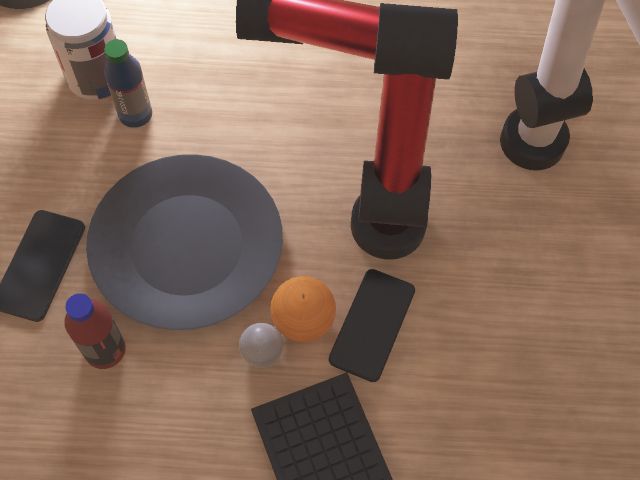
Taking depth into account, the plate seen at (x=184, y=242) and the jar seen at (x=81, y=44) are 0.30 metres apart.
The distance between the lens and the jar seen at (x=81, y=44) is 1.21 metres.
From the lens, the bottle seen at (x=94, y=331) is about 1.04 metres away.
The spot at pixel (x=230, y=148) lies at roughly 1.29 metres from the camera.
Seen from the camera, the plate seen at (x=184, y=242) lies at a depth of 1.22 metres.
